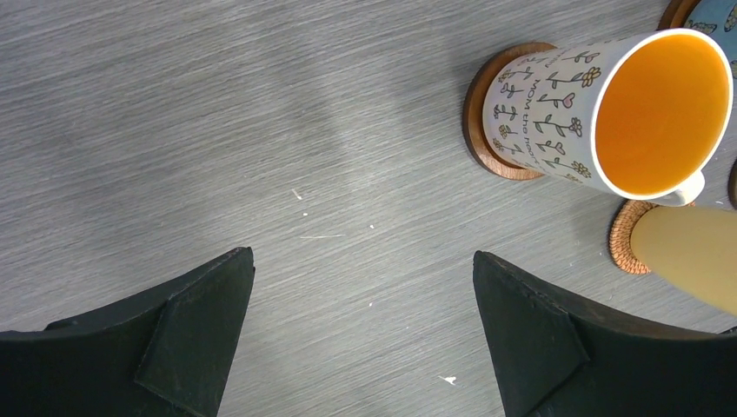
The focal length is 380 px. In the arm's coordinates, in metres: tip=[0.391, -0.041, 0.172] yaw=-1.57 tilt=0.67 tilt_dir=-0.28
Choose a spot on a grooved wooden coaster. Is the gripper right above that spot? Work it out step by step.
Grooved wooden coaster: pixel (487, 158)
Spot straight below the gripper: (323, 188)
Offset right in the picture: about 0.133 m
Offset up in the picture: about 0.021 m
Picture right, in the arm's axes = (cos(yaw), sin(yaw)) = (cos(-1.57), sin(-1.57)) = (0.001, -1.000)
Picture up, in the arm's axes = (-sin(yaw), cos(yaw)) = (1.000, 0.001)
Move = offset right * picture right + offset up * picture up = 0.133 * (0.001, -1.000) + 0.021 * (1.000, 0.001) = (0.021, -0.133) m
Goal = tip + move = (0.391, -0.041) + (0.021, -0.133) = (0.412, -0.174) m
Distance to move = sqrt(0.021^2 + (-0.133)^2) = 0.135 m
Lined up (within 0.02 m)? 0.135 >= 0.02, so no
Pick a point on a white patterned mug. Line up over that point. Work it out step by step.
White patterned mug: pixel (638, 136)
Spot straight below the gripper: (323, 188)
Offset right in the picture: about 0.195 m
Offset up in the picture: about 0.042 m
Picture right, in the arm's axes = (cos(yaw), sin(yaw)) = (cos(-1.57), sin(-1.57)) = (0.001, -1.000)
Picture up, in the arm's axes = (-sin(yaw), cos(yaw)) = (1.000, 0.001)
Move = offset right * picture right + offset up * picture up = 0.195 * (0.001, -1.000) + 0.042 * (1.000, 0.001) = (0.042, -0.195) m
Goal = tip + move = (0.391, -0.041) + (0.042, -0.195) = (0.433, -0.236) m
Distance to move = sqrt(0.042^2 + (-0.195)^2) = 0.199 m
Lined up already (within 0.02 m)? 0.199 >= 0.02, so no
